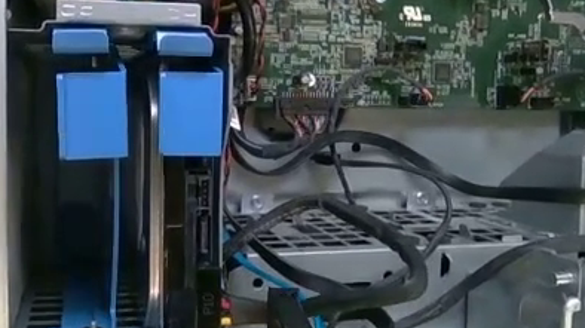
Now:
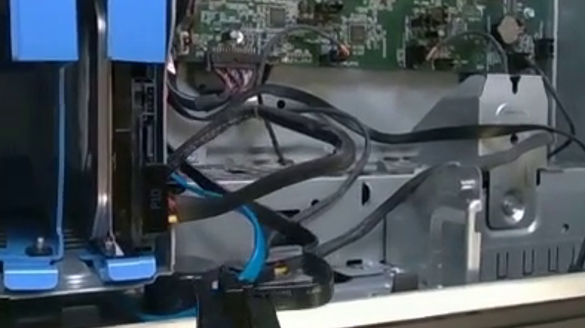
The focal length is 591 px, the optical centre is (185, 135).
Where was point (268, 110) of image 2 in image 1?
[340, 158]
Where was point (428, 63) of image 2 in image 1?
[523, 104]
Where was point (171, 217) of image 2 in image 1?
[224, 319]
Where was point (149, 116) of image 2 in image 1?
[203, 211]
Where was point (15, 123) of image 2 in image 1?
[79, 172]
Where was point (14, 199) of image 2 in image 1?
[77, 248]
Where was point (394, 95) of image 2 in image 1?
[483, 136]
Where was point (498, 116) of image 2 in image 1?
out of view
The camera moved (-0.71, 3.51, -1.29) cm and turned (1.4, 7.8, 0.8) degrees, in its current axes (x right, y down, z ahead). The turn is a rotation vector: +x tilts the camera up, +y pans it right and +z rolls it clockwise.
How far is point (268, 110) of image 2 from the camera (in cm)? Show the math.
Match in image 1: (340, 158)
Lens distortion: small
Without the rotation = (340, 158) rotated by (-1.4, -7.8, -0.8) degrees = (257, 170)
Shift in y = 170 - 110 = 60 px
Pixels from centre = 170 - 135 = 35 px
Depth = (focal length · move down - pixels from centre · move ahead) / shift = (591 · 3.51 - 35 · (-1.29)) / 60 = (2074.41 - (-45.15)) / 60 = 2119.56 / 60 = 35.3 cm
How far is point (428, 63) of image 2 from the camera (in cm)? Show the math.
Match in image 1: (523, 104)
Lens distortion: small
Without the rotation = (523, 104) rotated by (-1.4, -7.8, -0.8) degrees = (423, 116)
Shift in y = 116 - 63 = 53 px
Pixels from centre = 116 - 135 = -19 px
Depth = (focal length · move down - pixels from centre · move ahead) / shift = (591 · 3.51 - (-19) · (-1.29)) / 53 = (2074.41 - 24.51) / 53 = 2049.9 / 53 = 38.7 cm
